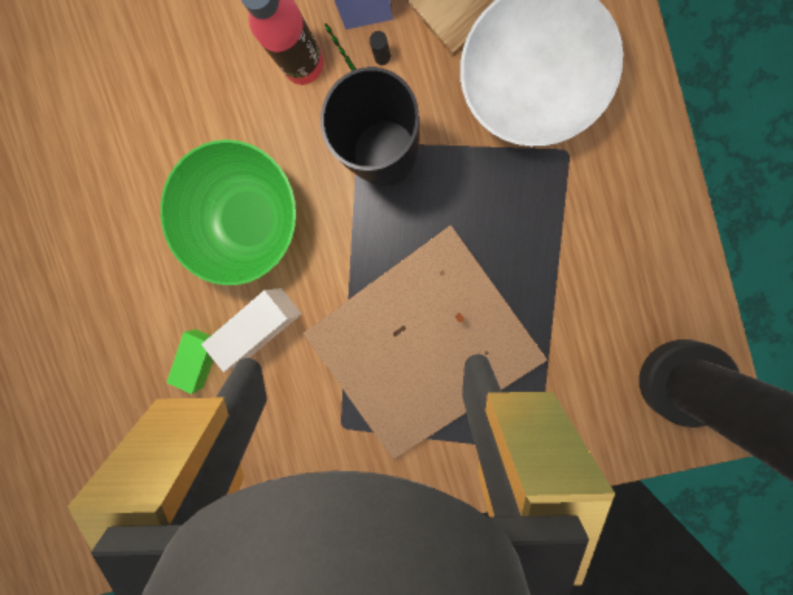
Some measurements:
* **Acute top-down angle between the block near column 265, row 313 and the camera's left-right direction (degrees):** 39
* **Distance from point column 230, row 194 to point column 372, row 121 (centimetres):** 18.7
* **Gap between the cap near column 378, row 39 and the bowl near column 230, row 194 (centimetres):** 15.3
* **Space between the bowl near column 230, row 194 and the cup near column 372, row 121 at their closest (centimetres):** 6.1
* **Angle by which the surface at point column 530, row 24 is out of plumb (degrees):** 54
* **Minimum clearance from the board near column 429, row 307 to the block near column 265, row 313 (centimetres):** 1.9
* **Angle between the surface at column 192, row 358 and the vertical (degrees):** 90
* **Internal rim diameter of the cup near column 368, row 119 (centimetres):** 8.0
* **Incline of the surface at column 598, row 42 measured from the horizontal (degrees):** 51
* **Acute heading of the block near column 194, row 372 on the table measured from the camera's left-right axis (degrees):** 68
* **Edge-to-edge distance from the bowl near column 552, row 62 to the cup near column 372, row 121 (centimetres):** 5.4
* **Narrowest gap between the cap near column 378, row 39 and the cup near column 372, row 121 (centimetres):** 5.7
